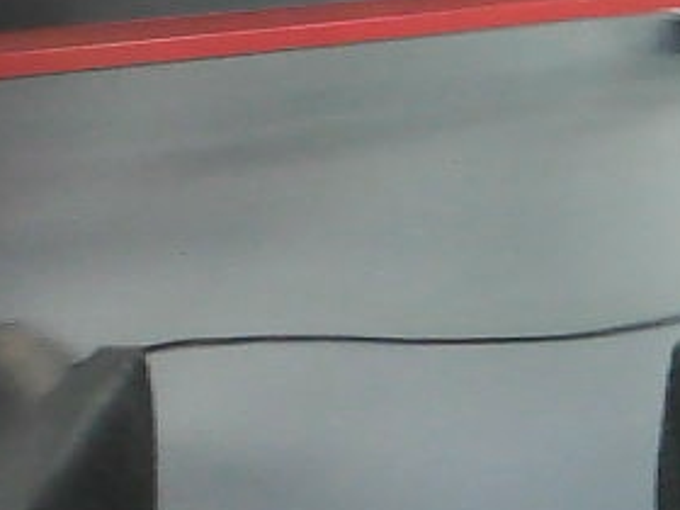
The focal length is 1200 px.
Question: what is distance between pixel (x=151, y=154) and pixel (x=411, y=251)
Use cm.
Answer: Best guess: 37 centimetres.

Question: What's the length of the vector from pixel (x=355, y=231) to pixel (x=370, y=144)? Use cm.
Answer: About 15 centimetres.

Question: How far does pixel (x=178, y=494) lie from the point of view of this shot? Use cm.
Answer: About 128 centimetres from the camera.

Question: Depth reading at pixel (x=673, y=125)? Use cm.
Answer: Roughly 157 centimetres.

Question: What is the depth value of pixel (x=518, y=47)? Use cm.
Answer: Approximately 167 centimetres.

